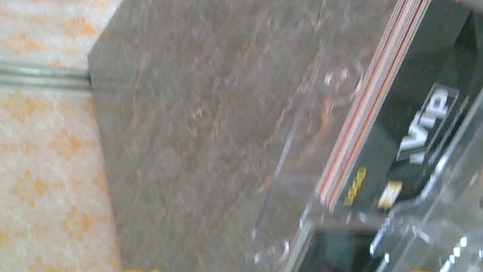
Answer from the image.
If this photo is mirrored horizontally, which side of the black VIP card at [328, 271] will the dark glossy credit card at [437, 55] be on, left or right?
left
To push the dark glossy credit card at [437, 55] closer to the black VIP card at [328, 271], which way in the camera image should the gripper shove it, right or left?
left
